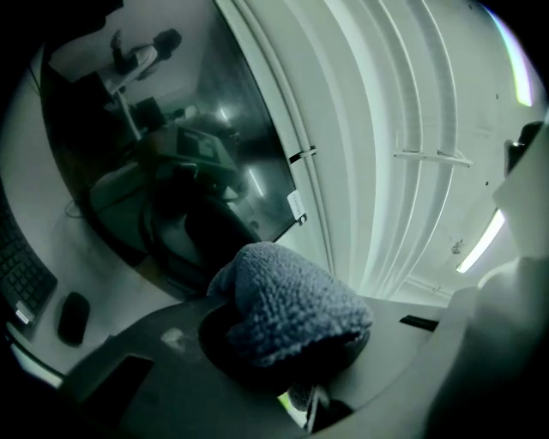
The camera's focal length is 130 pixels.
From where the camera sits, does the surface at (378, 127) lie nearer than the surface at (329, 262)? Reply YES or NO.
YES
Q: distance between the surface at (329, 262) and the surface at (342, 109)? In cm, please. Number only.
124.0
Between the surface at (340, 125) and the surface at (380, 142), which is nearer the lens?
surface at (340, 125)
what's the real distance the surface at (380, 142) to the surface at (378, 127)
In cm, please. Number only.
9.1
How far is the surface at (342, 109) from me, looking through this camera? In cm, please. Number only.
46.1
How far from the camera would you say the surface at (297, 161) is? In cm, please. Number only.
64.6
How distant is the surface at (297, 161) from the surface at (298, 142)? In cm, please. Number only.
10.3
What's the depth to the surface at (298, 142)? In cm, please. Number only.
62.1
